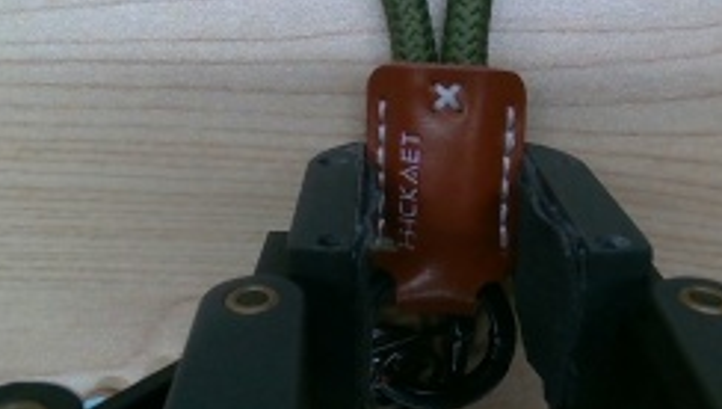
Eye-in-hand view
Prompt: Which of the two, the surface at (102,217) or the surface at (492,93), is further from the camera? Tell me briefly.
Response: The surface at (102,217) is the more distant one.

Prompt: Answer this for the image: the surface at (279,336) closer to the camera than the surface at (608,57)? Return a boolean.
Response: True

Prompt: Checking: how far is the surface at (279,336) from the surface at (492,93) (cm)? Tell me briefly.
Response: Estimated: 4.0 cm.

